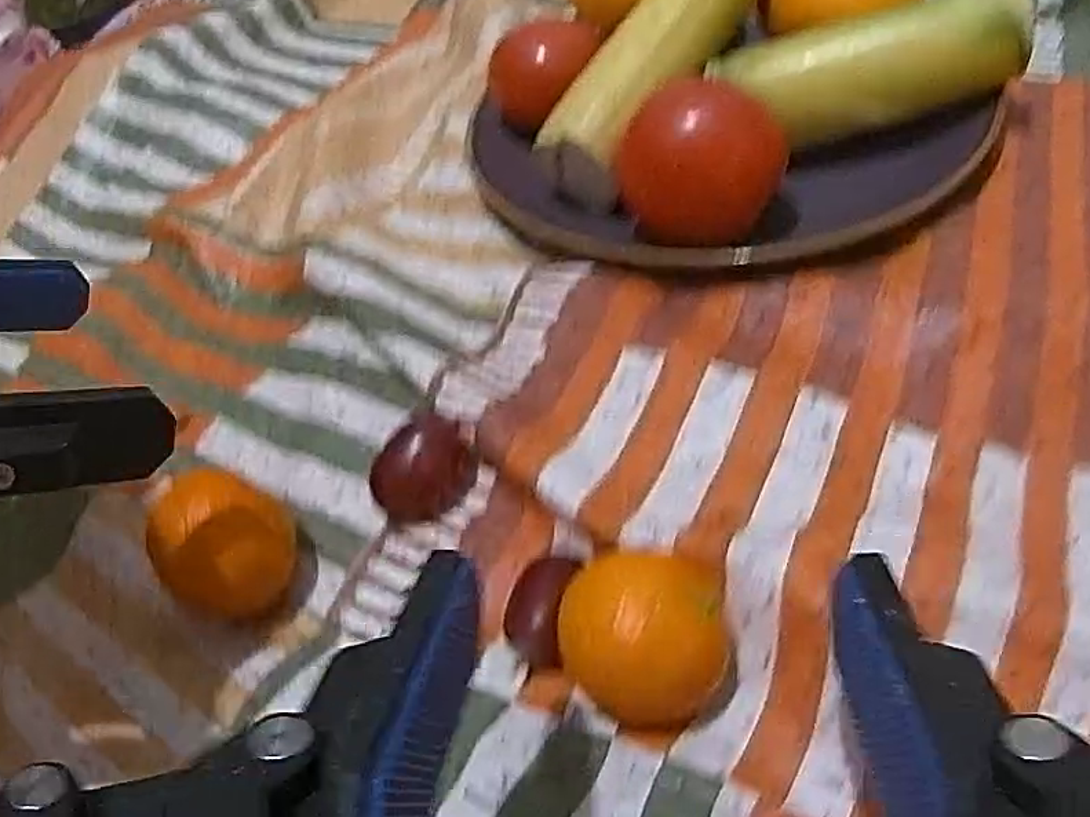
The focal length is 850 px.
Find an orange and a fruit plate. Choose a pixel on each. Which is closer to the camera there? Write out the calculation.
Orange: pixel (646, 646), depth ~ 14.4 cm
Fruit plate: pixel (853, 192), depth ~ 24.8 cm
Depths: 14.4 < 24.8
Answer: orange
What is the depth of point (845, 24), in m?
0.256
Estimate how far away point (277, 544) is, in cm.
18.1
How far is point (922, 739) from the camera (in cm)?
8.0
